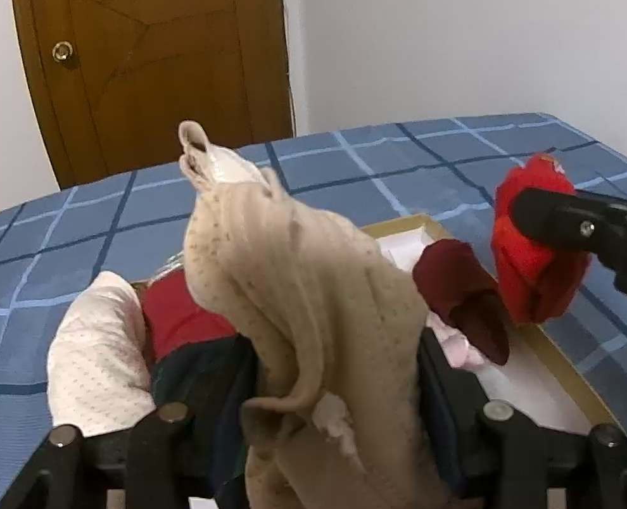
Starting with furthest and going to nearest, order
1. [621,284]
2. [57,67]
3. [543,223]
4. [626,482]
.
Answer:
[57,67], [543,223], [621,284], [626,482]

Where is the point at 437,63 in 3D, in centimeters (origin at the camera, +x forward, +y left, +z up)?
(85.0, -30.6, 47.8)

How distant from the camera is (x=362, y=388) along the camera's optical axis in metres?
0.087

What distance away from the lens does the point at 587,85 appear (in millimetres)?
538

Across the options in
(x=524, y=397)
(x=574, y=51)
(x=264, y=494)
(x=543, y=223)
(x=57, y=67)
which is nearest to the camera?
(x=264, y=494)

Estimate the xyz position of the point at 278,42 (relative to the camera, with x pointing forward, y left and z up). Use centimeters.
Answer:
(125.7, 13.7, 76.8)

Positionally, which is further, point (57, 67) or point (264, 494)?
point (57, 67)

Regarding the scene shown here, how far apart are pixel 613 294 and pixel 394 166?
0.301 meters

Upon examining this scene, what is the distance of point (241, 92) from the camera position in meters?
1.282

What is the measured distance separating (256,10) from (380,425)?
4.573 feet

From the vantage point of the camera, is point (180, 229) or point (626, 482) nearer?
point (626, 482)

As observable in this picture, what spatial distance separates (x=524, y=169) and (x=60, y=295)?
38.8cm

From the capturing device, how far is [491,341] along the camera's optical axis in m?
0.227

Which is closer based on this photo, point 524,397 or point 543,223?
point 543,223

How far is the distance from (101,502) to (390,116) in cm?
116.2

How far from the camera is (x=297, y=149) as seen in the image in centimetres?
53.8

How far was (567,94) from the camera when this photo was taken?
586mm

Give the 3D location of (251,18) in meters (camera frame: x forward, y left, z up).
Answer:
(1.153, 0.225, 0.813)

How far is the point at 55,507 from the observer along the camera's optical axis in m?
0.049

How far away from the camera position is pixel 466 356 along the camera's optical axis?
0.223 m

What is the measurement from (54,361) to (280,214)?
0.168m

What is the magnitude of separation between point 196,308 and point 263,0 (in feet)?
4.242

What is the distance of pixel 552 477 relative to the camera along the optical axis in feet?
0.205
